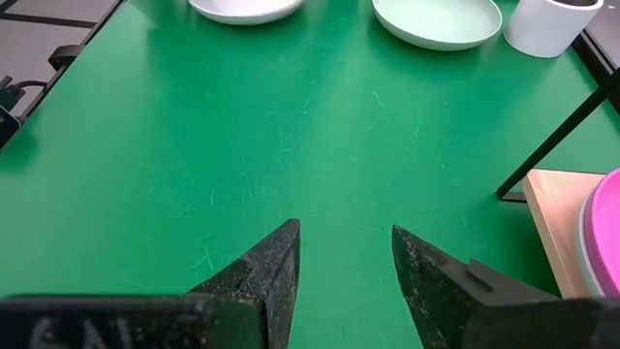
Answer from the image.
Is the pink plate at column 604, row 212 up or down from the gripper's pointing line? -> down
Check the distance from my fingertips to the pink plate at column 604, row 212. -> approximately 0.232 metres
